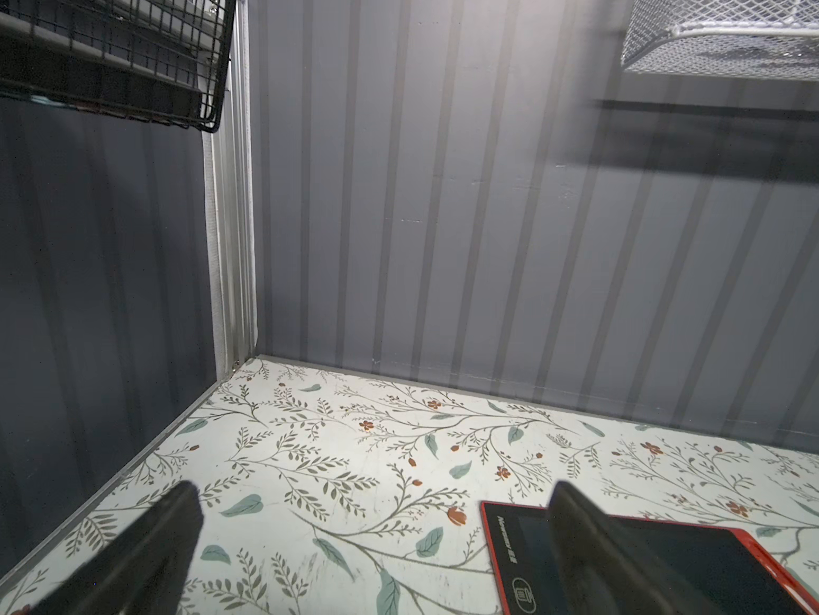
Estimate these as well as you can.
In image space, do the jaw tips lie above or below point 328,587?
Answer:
In the photo, the jaw tips are above point 328,587.
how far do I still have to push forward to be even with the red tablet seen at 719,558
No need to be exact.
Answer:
4 in more.
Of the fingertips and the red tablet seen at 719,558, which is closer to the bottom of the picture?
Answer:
The red tablet seen at 719,558 is nearer the bottom of the picture than the fingertips.
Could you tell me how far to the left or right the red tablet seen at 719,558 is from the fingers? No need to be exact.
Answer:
Approximately 11 in to the right.
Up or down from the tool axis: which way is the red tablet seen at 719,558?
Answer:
Move down.
